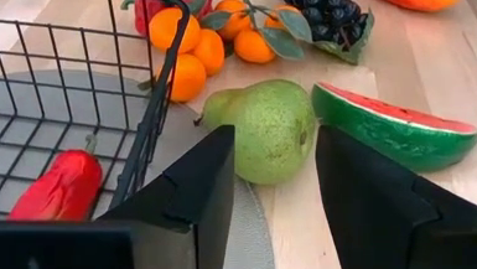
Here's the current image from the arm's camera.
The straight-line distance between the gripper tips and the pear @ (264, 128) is 17.1 cm.
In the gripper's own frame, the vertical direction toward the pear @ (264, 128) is down.
